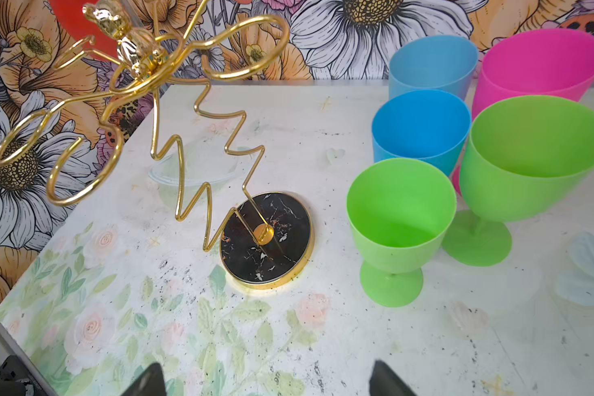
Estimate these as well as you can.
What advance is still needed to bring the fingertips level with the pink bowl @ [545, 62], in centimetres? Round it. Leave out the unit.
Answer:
24
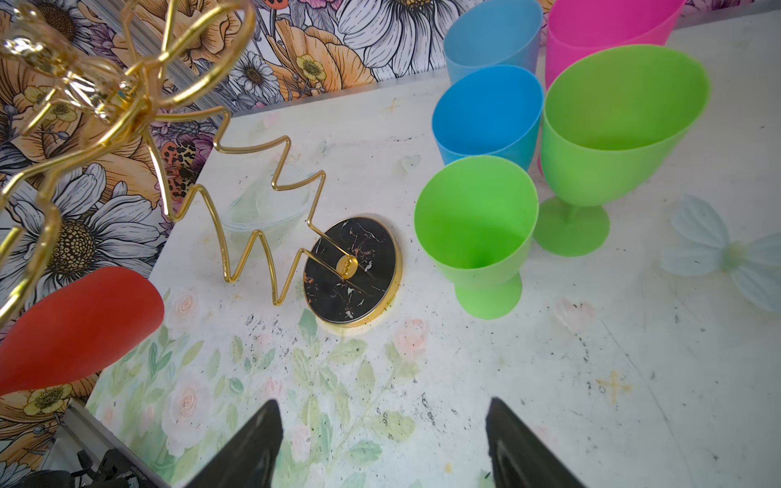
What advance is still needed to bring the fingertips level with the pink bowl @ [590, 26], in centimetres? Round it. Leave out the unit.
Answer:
24
